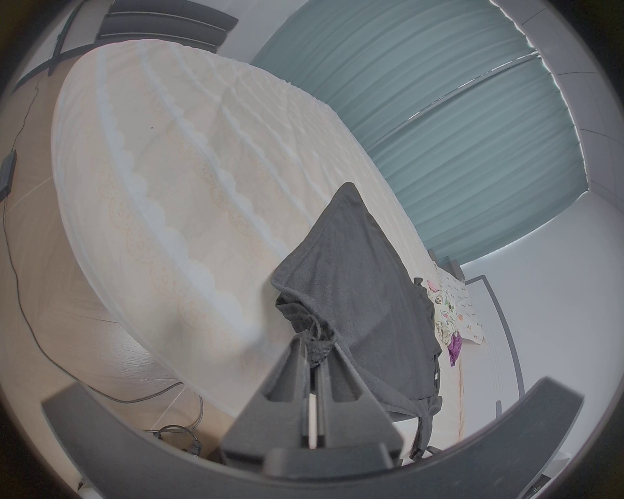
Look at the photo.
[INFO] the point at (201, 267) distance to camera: 0.104 metres
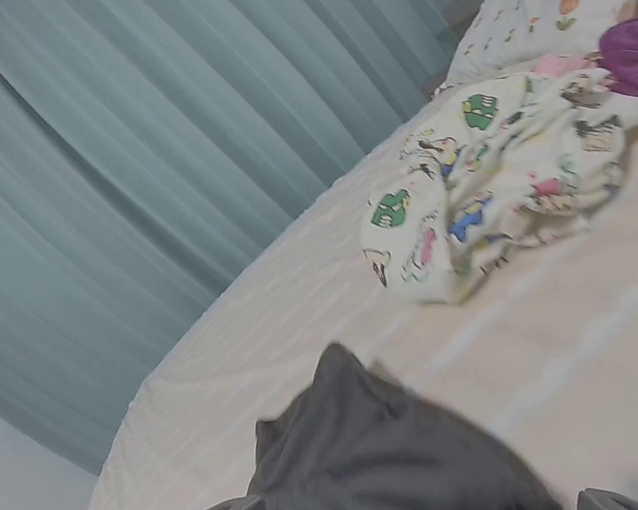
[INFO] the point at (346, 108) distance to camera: 1.414 metres
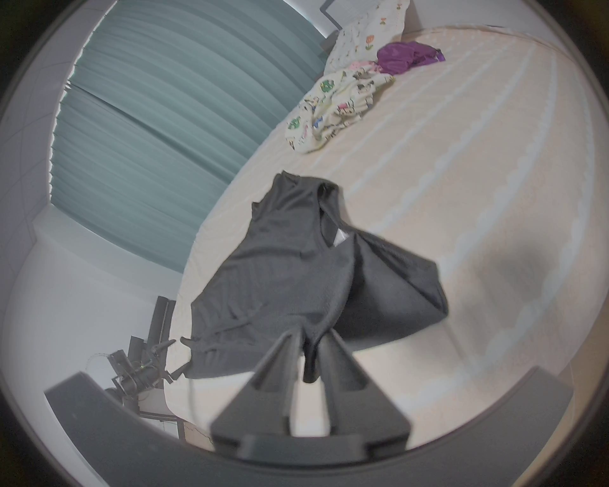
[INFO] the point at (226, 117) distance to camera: 1.115 metres
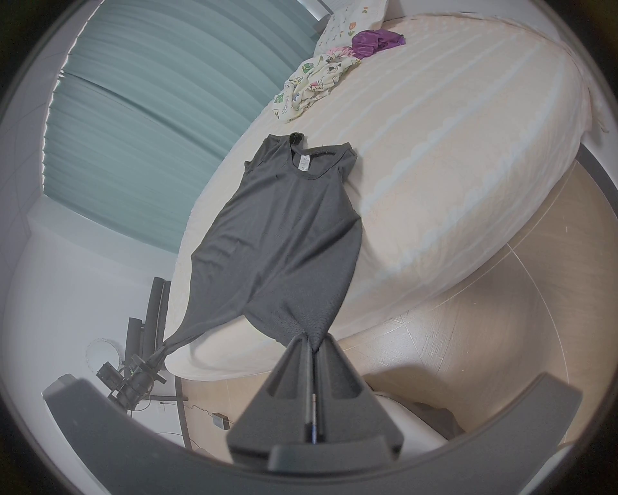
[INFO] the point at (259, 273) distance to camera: 0.232 metres
